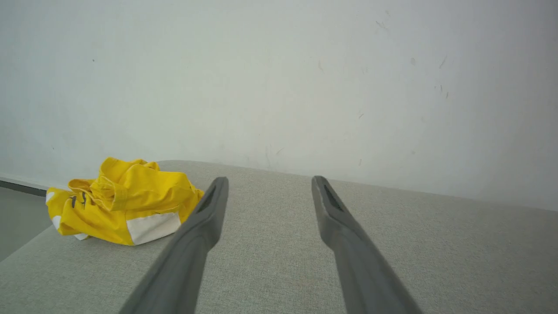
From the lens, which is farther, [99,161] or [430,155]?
[99,161]

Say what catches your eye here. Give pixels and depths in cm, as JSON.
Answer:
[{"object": "garment", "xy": [124, 201], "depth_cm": 23.6}]

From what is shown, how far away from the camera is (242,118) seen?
59.9 centimetres

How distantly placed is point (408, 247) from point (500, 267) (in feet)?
0.39

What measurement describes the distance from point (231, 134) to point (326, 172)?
0.29 m

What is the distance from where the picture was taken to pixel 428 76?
1.549 ft

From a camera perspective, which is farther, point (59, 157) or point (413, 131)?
point (59, 157)

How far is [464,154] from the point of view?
529 millimetres

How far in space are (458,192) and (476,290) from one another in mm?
435

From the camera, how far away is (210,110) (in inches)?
23.93

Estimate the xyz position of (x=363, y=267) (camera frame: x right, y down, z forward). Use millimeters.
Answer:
(24, 32, 58)

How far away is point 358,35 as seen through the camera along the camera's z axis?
0.47 meters

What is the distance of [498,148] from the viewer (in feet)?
1.66

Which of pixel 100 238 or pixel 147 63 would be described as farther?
pixel 147 63

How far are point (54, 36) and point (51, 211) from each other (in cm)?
65.0

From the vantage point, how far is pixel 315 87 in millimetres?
529

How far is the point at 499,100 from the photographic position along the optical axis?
46.4 centimetres

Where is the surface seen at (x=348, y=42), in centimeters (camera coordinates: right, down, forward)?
(16.1, -24.4, 47.4)
